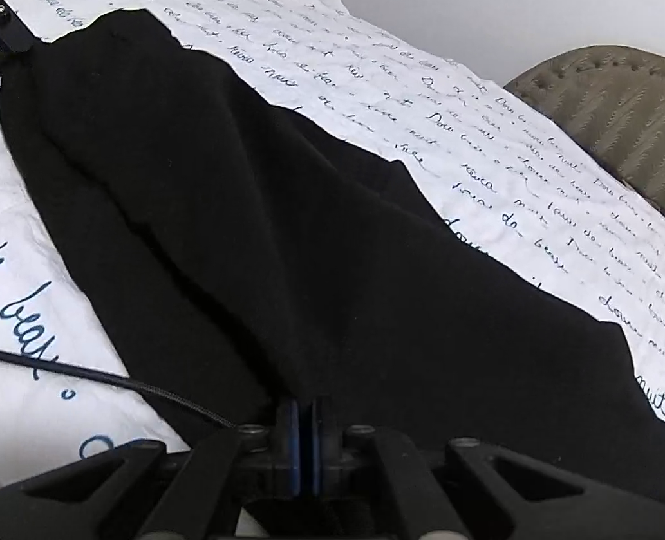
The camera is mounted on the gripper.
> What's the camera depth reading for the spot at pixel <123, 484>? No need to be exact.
Looking through the camera, the spot at pixel <123, 484> is about 3 in away.
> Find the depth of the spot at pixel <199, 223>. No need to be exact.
In this image, the depth of the spot at pixel <199, 223> is roughly 8 in.
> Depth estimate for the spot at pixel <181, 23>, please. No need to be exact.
Relative to the camera, the spot at pixel <181, 23> sits at a depth of 19 in.
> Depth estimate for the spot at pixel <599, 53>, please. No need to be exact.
The range from the camera to the spot at pixel <599, 53> is 35 in.
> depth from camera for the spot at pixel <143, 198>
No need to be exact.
The estimated depth of the spot at pixel <143, 198> from the camera is 8 in.
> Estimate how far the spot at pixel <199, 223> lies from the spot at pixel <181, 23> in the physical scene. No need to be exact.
Measured in 3D, the distance from the spot at pixel <181, 23> to the spot at pixel <199, 223> is 16 in.
